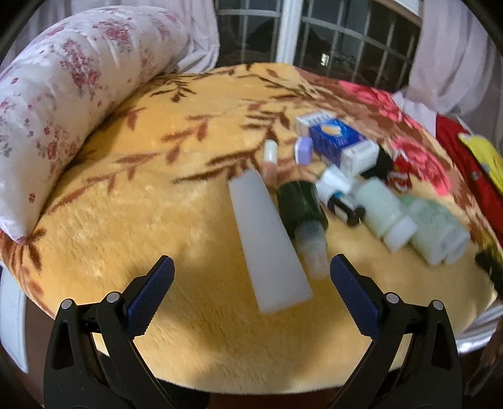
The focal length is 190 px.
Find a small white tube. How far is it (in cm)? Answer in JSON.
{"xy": [278, 278], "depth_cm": 10.1}
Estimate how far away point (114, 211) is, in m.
0.148
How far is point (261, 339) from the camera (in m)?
0.100
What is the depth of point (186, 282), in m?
0.118
